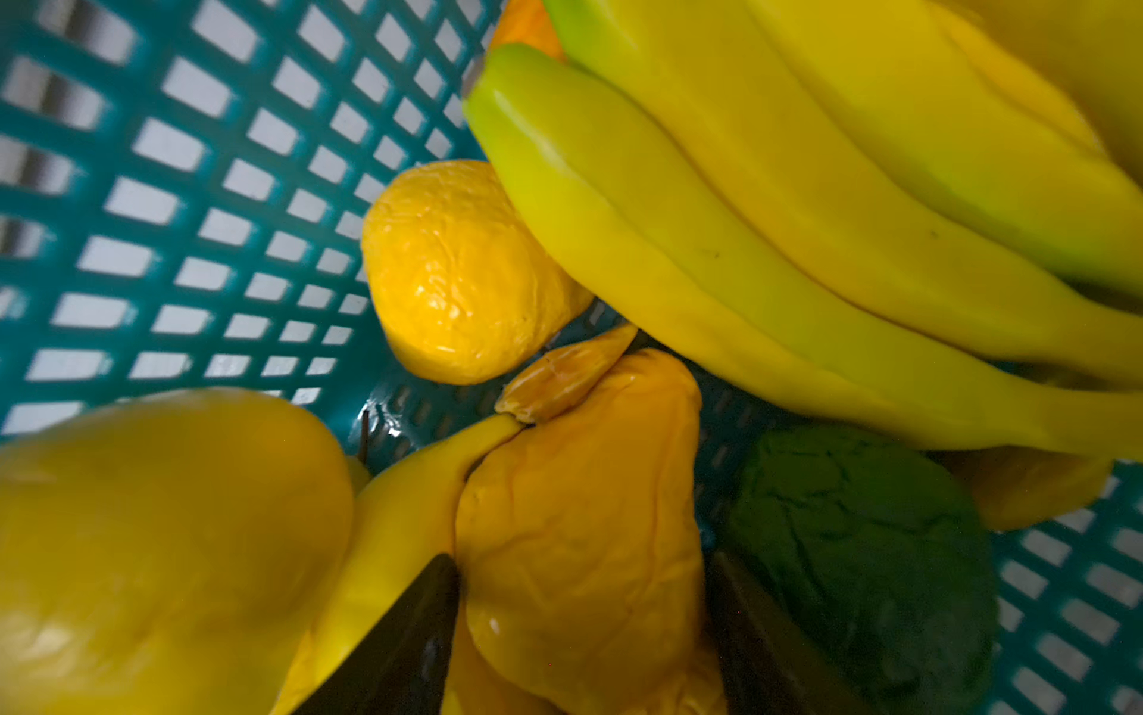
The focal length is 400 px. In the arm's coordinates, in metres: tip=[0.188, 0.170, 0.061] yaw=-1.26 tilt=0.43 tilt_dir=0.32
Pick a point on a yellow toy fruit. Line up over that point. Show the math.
Yellow toy fruit: at (577, 532)
Where the gripper would land: (581, 576)
Offset right in the image ≈ 0.000 m
Offset up in the image ≈ 0.015 m
Image right, in the arm's axes = (cos(yaw), sin(yaw)) = (cos(-1.26), sin(-1.26)) = (0.306, -0.952)
Image up, in the arm's axes = (-sin(yaw), cos(yaw)) = (0.952, 0.306)
Move = offset right × image right + offset up × image up = 0.000 × (0.306, -0.952) + 0.015 × (0.952, 0.306) = (0.014, 0.005) m
New position = tip + move = (0.188, 0.170) + (0.014, 0.005) = (0.202, 0.175) m
Length of the move = √(0.014² + 0.005²) = 0.015 m
Lined up before the move (within 0.02 m)? 0.015 < 0.02, so yes
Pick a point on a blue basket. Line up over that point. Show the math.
Blue basket: at (208, 130)
Where the gripper would land: (581, 576)
Offset right in the image ≈ -0.070 m
Offset up in the image ≈ 0.090 m
Image right, in the arm's axes = (cos(yaw), sin(yaw)) = (cos(-1.26), sin(-1.26)) = (0.306, -0.952)
Image up, in the arm's axes = (-sin(yaw), cos(yaw)) = (0.952, 0.306)
Move = offset right × image right + offset up × image up = -0.070 × (0.306, -0.952) + 0.090 × (0.952, 0.306) = (0.064, 0.094) m
New position = tip + move = (0.188, 0.170) + (0.064, 0.094) = (0.252, 0.264) m
Length of the move = √(0.064² + 0.094²) = 0.114 m
Lined up before the move (within 0.02 m)? 0.114 ≥ 0.02, so no
